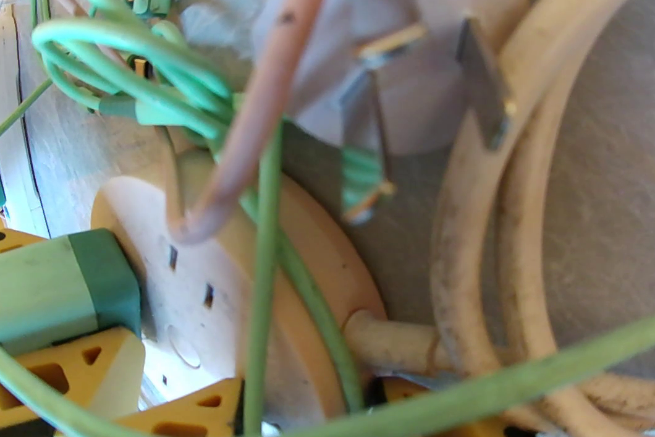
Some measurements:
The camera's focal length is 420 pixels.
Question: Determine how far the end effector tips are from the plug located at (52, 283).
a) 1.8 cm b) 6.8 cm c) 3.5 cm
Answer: b)

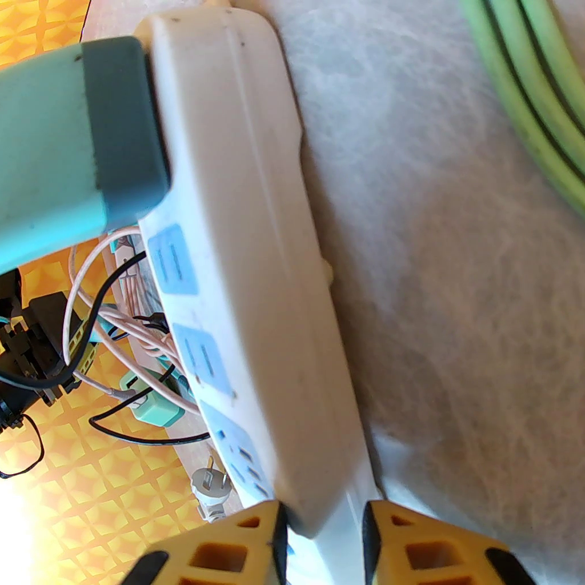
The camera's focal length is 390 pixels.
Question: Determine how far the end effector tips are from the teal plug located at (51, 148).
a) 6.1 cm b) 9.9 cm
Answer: b)

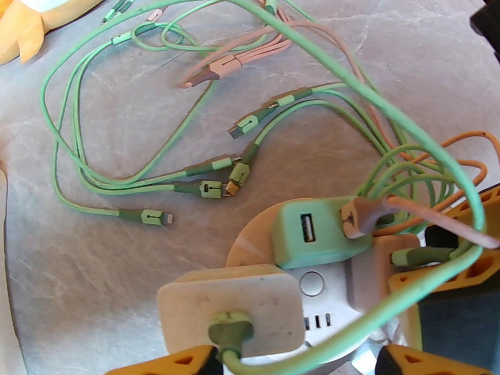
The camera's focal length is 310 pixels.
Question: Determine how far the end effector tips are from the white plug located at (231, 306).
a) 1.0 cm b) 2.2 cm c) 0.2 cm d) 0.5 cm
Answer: b)

